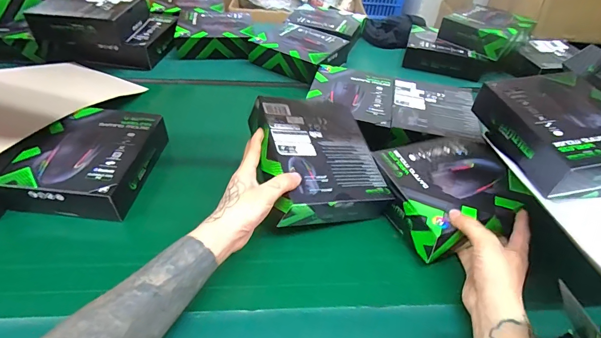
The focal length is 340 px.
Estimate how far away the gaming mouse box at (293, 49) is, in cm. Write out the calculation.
Endpoints: (251, 38), (339, 65)
Real size ≈ 21.7 cm
Apparent size = √((339 - 251)² + (65 - 38)²) = 92 px
Depth = focal length · real size / apparent size = 340 · 21.7 / 92 = 80.2 cm
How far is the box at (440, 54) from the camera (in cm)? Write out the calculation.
Endpoints: (406, 46), (489, 63)
Real size ≈ 20.8 cm
Apparent size = √((489 - 406)² + (63 - 46)²) = 85 px
Depth = focal length · real size / apparent size = 340 · 20.8 / 85 = 83.2 cm
